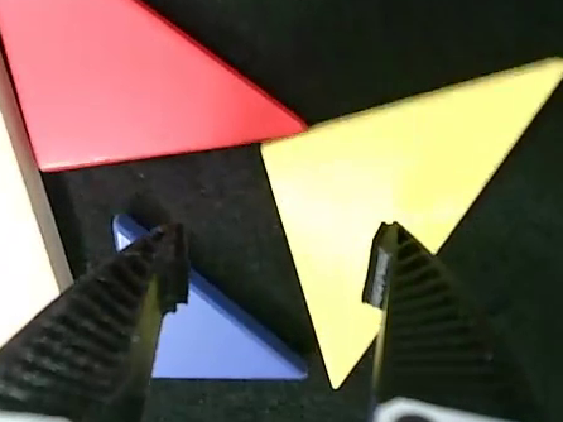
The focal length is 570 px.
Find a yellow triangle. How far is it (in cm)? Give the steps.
Pixel: (395, 174)
Endpoints: (315, 126), (454, 228)
Span in pixels = √((454 - 315)² + (228 - 126)²) = 172 px
Physical span ≈ 4.4 cm
Distance = focal length × physical span / span in pixels = 570 × 4.4 / 172 = 14.6 cm
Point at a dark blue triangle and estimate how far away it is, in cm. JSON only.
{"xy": [221, 336], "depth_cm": 15.7}
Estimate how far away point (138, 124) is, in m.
0.144
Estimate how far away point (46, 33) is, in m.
0.139
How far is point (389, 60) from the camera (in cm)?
13.7
